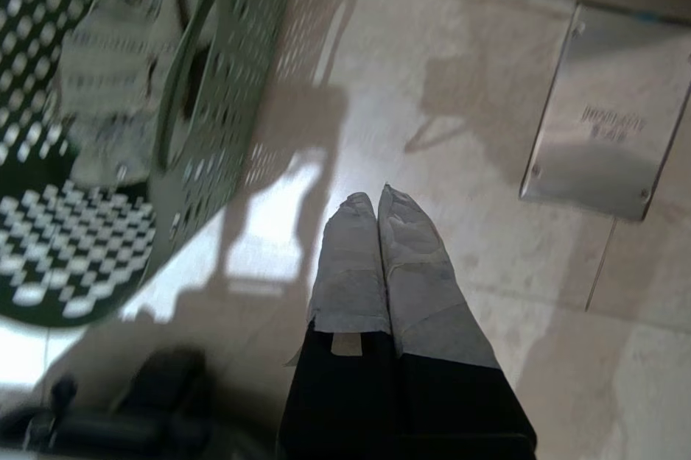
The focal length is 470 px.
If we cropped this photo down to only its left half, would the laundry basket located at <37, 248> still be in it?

Yes

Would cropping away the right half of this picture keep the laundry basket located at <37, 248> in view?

Yes

